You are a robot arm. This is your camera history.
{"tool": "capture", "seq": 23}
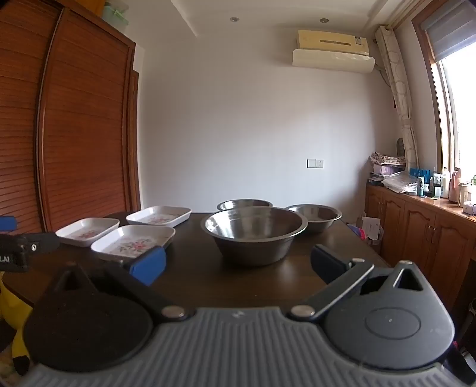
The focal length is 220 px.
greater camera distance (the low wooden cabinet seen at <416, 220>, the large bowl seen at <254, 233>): the low wooden cabinet
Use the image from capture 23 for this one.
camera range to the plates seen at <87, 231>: 0.43 m
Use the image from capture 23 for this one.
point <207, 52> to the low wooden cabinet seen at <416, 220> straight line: 2.46 m
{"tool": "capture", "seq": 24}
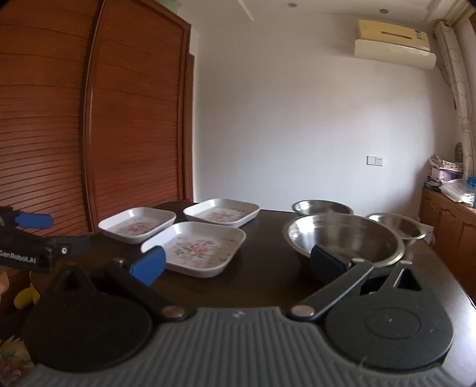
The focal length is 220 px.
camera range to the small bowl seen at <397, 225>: 0.34 m
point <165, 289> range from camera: 0.24 m
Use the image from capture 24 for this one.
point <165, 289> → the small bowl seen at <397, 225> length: 0.41 m
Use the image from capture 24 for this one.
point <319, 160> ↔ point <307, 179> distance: 0.21 m
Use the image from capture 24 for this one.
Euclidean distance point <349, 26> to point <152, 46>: 1.88 m
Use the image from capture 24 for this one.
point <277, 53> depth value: 1.83 m
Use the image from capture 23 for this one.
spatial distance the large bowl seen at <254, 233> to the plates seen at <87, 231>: 0.40 m
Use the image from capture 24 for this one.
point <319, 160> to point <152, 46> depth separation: 1.01 m
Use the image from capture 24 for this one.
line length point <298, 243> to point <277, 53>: 2.15 m
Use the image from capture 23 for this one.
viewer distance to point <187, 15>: 1.59 m
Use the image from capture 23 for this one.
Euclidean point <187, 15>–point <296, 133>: 1.65 m
